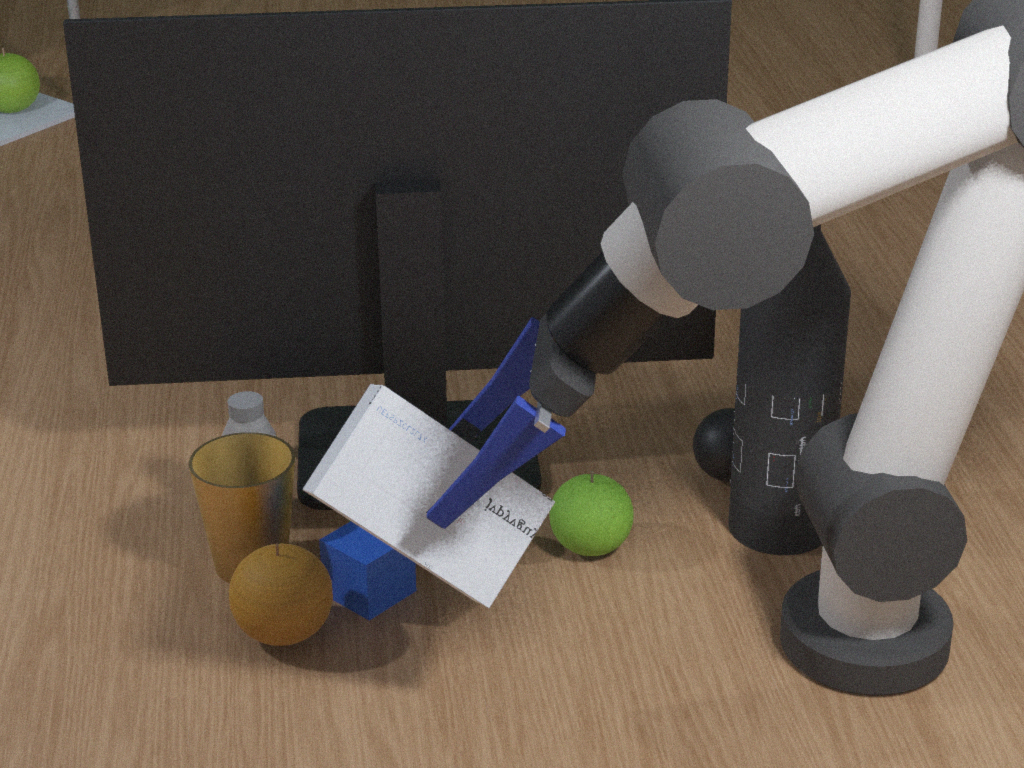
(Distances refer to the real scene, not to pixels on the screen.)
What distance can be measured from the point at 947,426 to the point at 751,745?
0.908 feet

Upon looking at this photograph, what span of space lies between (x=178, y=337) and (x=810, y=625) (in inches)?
24.00

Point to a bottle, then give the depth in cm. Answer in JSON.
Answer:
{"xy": [786, 400], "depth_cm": 156.4}

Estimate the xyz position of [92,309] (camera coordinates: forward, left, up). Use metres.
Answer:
(2.046, 0.447, 0.079)

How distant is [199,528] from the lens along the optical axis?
5.516 ft

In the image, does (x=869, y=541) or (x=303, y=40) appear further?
(x=303, y=40)

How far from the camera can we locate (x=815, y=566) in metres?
1.62

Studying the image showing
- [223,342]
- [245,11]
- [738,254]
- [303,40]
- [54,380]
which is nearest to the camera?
[738,254]

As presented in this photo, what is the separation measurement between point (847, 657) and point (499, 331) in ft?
1.48

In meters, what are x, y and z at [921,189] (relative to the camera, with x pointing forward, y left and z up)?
(2.304, -0.492, 0.233)

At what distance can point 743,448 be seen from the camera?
5.288ft

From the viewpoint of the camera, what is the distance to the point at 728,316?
2022 mm

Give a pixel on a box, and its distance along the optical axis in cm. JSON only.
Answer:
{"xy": [409, 478], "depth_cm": 138.3}

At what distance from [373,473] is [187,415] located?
1.716 ft

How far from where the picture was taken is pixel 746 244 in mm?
1205

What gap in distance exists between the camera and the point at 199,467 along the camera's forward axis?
1.59m

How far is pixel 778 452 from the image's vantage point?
159.0cm

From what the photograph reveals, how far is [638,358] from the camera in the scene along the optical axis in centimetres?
174.5
